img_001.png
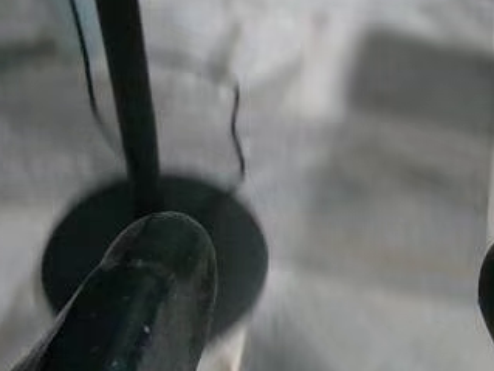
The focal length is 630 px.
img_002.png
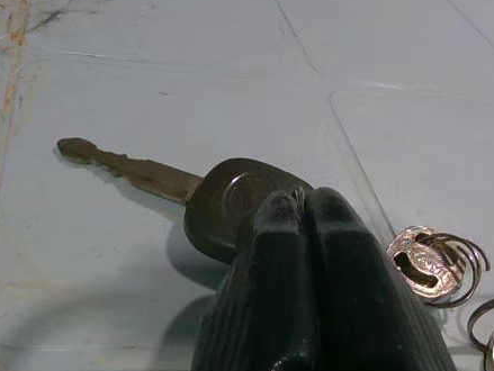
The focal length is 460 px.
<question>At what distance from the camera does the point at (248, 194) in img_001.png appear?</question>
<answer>94.1 centimeters.</answer>
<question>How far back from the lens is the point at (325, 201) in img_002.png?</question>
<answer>9.2 centimeters.</answer>
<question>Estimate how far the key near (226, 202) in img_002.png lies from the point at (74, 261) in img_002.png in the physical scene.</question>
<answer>4.0 centimeters.</answer>
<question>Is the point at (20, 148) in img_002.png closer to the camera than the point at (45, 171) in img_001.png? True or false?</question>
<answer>True.</answer>
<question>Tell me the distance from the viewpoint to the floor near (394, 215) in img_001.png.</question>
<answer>92.6 centimeters.</answer>
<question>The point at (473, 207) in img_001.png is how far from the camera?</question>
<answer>93.9 centimeters.</answer>
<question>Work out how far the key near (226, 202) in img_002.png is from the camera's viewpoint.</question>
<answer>11.8 centimeters.</answer>
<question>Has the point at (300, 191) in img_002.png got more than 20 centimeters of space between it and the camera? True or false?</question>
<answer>False.</answer>
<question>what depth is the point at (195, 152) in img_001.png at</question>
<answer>98.8 centimeters.</answer>
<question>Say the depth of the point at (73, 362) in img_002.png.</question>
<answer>9.8 centimeters.</answer>
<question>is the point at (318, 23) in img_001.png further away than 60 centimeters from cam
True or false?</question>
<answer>True.</answer>
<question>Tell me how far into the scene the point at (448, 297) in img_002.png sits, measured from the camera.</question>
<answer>11.8 centimeters.</answer>
